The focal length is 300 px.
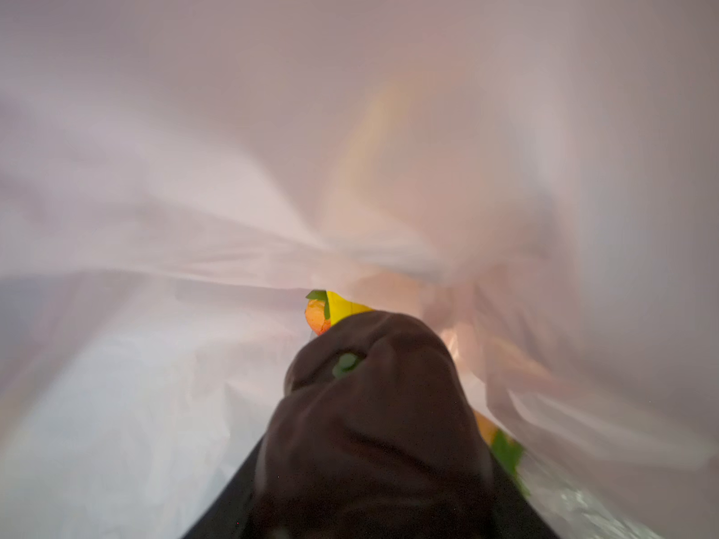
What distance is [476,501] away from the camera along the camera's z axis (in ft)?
0.196

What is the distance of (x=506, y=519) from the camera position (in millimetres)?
54

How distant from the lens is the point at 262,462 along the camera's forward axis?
2.59 inches

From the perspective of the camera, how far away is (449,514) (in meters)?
0.061
